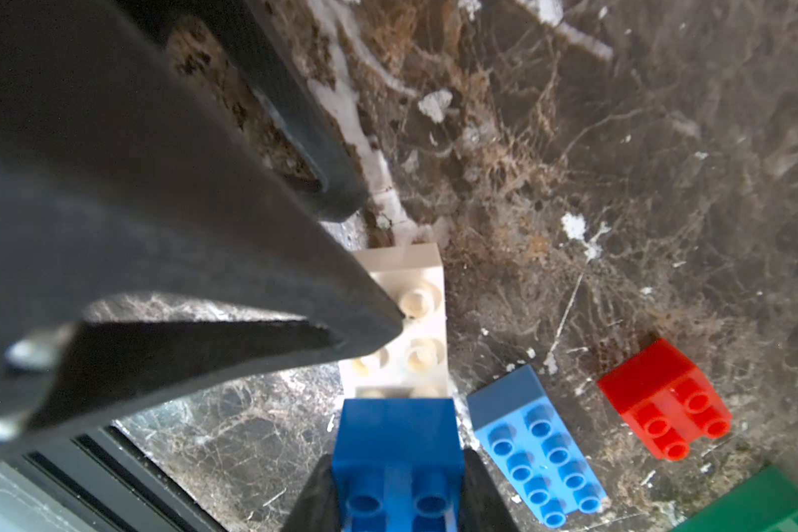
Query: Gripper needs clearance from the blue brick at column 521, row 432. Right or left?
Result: left
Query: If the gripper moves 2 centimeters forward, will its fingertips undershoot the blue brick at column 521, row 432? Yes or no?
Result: yes
